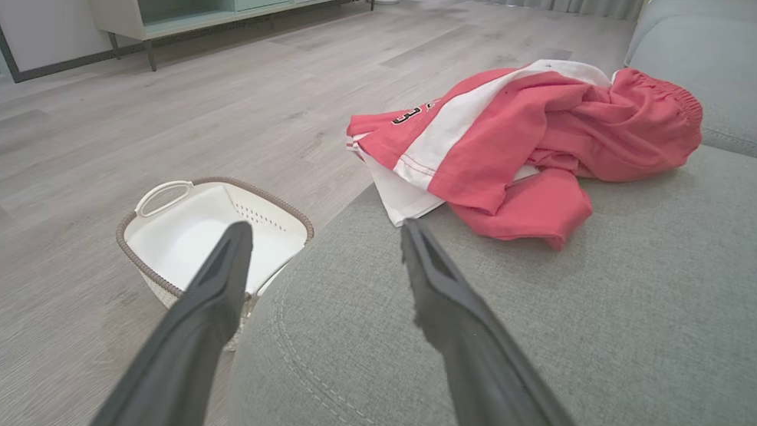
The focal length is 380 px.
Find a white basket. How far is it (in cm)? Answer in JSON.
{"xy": [169, 233], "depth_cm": 67.9}
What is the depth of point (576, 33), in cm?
242.8
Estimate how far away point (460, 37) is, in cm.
226.6
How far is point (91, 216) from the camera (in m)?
0.879
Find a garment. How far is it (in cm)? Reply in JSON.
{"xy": [537, 126], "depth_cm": 27.4}
